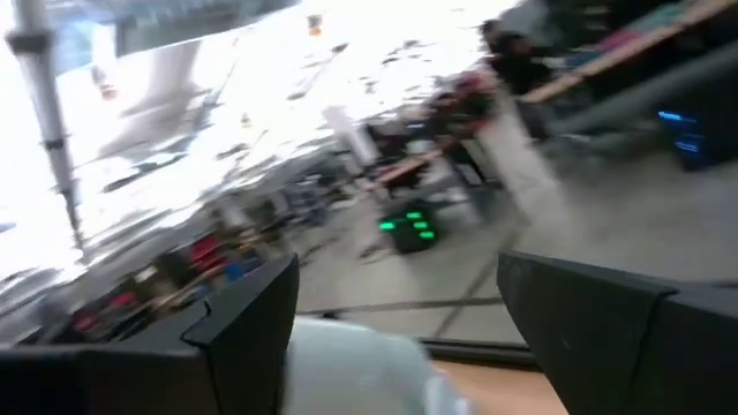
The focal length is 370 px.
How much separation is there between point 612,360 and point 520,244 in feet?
9.005

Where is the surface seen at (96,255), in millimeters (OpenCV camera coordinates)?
(-3136, 548, 4261)

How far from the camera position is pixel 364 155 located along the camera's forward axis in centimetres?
456.4

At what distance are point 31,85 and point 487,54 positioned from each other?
13.617 feet

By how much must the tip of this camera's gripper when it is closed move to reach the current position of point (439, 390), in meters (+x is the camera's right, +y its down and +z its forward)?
(0.053, 0.144, 0.222)

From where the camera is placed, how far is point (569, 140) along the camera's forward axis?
8.920 feet

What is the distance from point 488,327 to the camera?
2.027 metres

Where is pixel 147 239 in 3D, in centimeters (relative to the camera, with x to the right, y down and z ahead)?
(-269.5, 38.2, 451.2)

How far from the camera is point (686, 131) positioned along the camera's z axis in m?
2.068

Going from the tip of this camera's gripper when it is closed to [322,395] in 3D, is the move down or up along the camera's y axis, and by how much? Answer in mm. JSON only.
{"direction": "down", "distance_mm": 125}

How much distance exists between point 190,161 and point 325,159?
1736mm

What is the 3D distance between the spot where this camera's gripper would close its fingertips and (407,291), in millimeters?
2988

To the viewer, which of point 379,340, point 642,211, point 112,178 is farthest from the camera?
point 112,178

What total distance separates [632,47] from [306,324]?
8.554 ft

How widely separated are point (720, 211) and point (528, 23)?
2200 millimetres

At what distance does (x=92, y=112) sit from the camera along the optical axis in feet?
12.803

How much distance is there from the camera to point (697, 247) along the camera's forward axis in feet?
5.290

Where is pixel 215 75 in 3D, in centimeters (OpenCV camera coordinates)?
(-185.9, -160.1, 449.6)

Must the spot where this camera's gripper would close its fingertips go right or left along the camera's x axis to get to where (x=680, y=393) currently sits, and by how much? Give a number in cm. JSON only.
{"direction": "right", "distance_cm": 3.3}

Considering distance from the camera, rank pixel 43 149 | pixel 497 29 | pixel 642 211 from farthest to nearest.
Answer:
pixel 43 149 → pixel 497 29 → pixel 642 211

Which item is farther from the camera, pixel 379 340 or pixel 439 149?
pixel 439 149

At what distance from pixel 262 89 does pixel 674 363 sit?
16.171 ft

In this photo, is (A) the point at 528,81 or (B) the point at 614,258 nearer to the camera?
(B) the point at 614,258

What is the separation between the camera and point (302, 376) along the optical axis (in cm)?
28.2

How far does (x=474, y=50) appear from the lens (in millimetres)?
3876

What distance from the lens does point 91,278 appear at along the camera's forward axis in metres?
4.203

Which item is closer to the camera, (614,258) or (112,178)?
(614,258)
